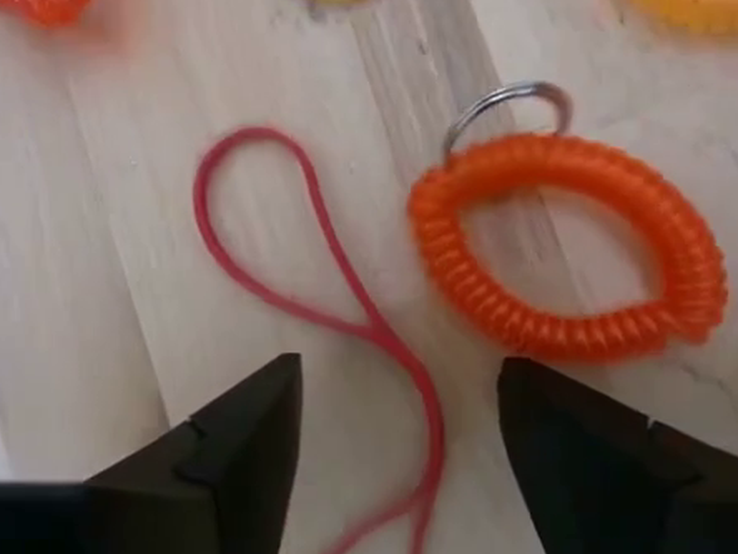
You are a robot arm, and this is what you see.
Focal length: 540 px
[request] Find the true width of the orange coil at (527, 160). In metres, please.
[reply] 0.052 meters
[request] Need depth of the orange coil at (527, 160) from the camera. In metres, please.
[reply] 0.100 meters
